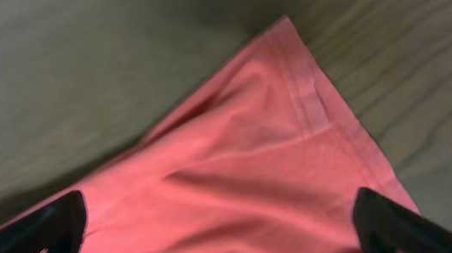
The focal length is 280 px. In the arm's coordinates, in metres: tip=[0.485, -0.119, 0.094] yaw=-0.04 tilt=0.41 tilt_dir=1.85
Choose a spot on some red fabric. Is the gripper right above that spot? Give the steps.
Red fabric: at (230, 192)
Spot straight below the gripper: (237, 155)
Gap right in the image ≈ -0.005 m
Gap up in the image ≈ -0.027 m
Image right, in the arm's axes = (cos(yaw), sin(yaw)) = (cos(-0.04), sin(-0.04)) = (0.999, -0.040)
Image up, in the arm's axes = (-sin(yaw), cos(yaw)) = (0.040, 0.999)
Move = gap right * image right + gap up * image up = -0.005 * (0.999, -0.040) + (-0.027) * (0.040, 0.999) = (-0.006, -0.027) m
Target = tip + move = (0.485, -0.119) + (-0.006, -0.027) = (0.479, -0.146) m
Distance to move = sqrt((-0.006)^2 + (-0.027)^2) = 0.028 m
Lined up (within 0.02 m)? 0.028 >= 0.02, so no
